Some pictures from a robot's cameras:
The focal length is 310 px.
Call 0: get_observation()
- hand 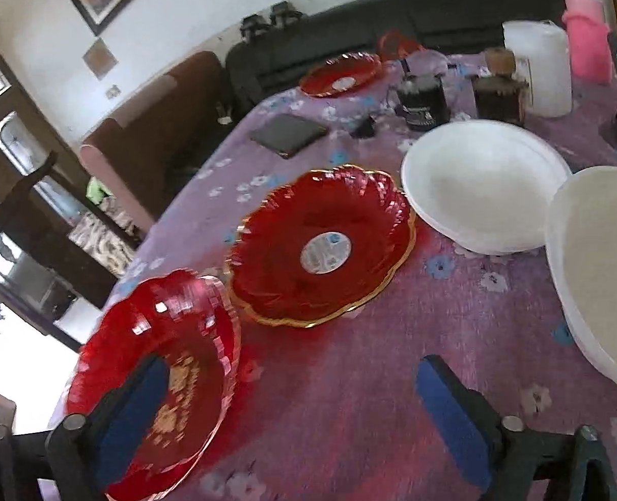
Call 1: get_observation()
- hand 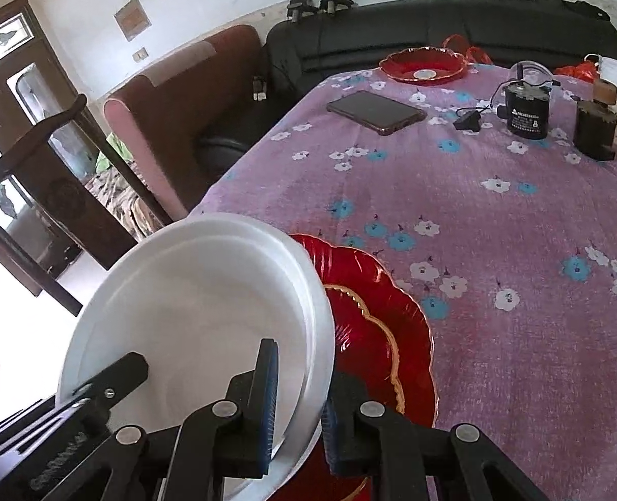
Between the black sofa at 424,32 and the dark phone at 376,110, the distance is 1051 mm.
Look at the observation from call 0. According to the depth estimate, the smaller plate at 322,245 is 273 mm from the camera.
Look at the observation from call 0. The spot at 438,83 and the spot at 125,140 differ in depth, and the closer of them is the spot at 438,83.
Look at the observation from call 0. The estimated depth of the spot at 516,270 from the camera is 182 mm.
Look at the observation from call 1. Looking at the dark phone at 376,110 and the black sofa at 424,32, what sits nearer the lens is the dark phone.
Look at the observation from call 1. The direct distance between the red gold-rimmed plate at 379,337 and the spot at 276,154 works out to 299 mm.
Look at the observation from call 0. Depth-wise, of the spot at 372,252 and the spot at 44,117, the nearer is the spot at 372,252.
